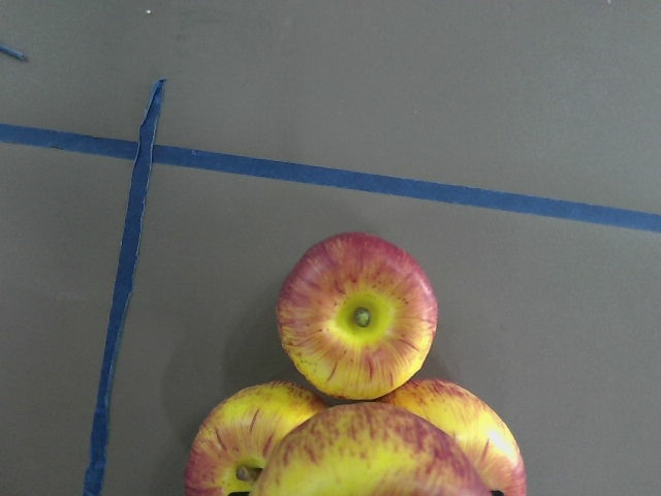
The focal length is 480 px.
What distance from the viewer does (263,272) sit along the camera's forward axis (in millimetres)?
252

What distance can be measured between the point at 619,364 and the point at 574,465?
5.8 cm

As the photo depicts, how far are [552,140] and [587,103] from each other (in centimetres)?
2.8

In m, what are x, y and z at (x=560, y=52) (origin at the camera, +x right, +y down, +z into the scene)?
(0.125, -0.109, 0.262)

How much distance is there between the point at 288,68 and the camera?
258 millimetres

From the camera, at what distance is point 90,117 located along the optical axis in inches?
10.01

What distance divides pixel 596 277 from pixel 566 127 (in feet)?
0.270

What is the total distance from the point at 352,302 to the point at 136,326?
123 millimetres

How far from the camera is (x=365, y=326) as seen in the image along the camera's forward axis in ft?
0.639

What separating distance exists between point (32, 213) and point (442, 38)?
0.237 metres

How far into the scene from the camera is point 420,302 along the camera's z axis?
19.5 cm

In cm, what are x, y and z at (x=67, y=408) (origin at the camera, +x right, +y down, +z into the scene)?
(-13.5, 8.1, 24.6)

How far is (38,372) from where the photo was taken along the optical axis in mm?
247

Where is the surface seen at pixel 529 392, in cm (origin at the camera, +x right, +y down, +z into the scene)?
(10.4, 7.4, 25.2)

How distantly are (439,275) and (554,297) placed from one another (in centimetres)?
6.2

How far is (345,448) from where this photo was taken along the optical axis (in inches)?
5.22

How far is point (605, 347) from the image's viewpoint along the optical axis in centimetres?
25.4

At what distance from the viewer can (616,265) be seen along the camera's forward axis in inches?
10.11
